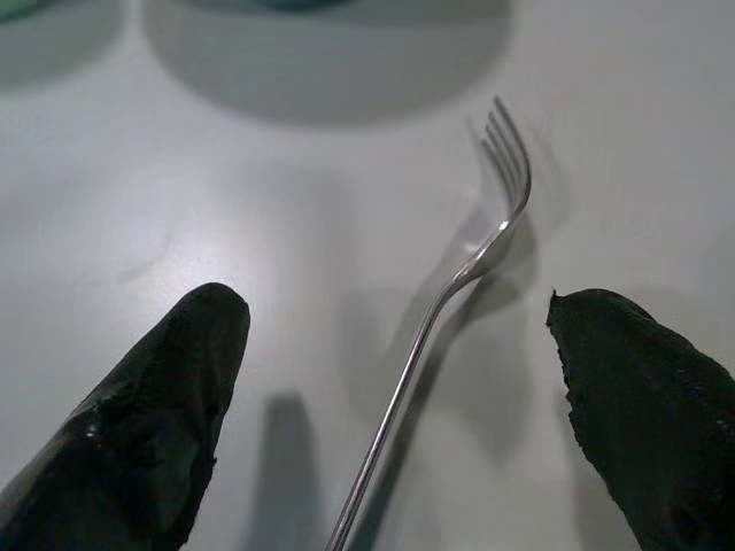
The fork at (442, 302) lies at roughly 139 mm from the camera.
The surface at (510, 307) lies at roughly 139 mm from the camera.
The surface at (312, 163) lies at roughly 160 mm from the camera.
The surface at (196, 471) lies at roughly 73 mm from the camera.
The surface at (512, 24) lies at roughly 199 mm from the camera.
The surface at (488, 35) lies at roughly 195 mm from the camera.
